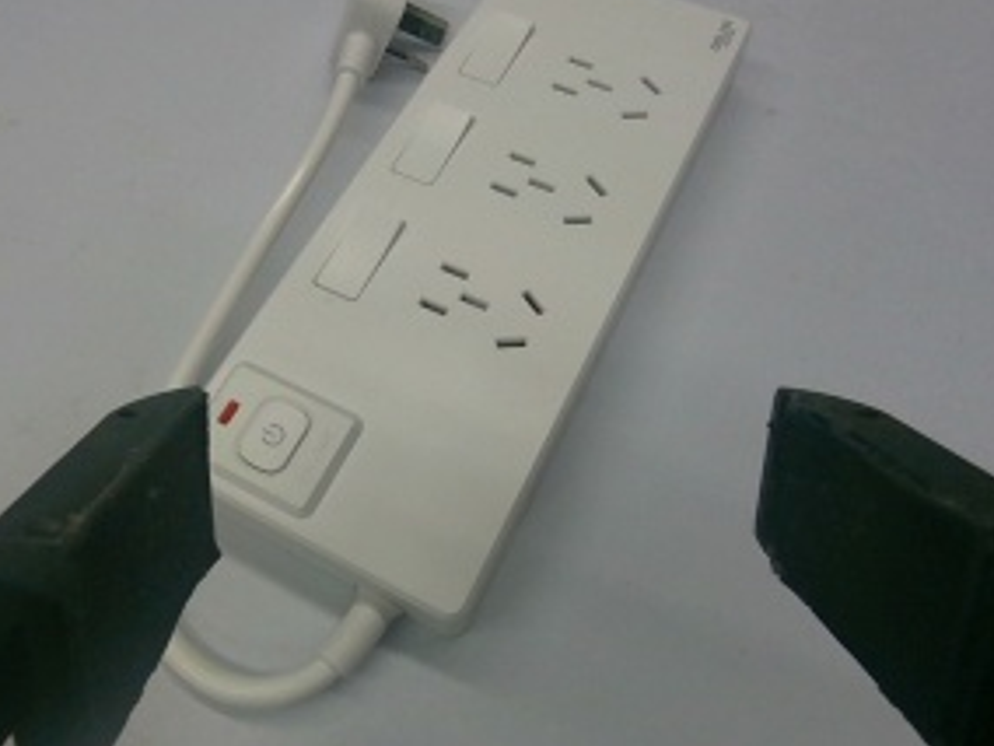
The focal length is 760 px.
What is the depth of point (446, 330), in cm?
20.2
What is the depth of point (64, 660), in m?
0.067
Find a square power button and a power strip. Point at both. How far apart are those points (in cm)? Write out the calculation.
Square power button: pixel (285, 436), depth ~ 18.9 cm
Power strip: pixel (404, 373), depth ~ 19.8 cm
Offset across the image ~ 3.3 cm
Depth offset = 19.8 - 18.9 = 0.9 cm
Straight-line distance = sqrt(offset across the image**2 + depth offset**2) = sqrt(3.3**2 + 0.9**2) = 3.4 cm
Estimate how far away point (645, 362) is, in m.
0.224
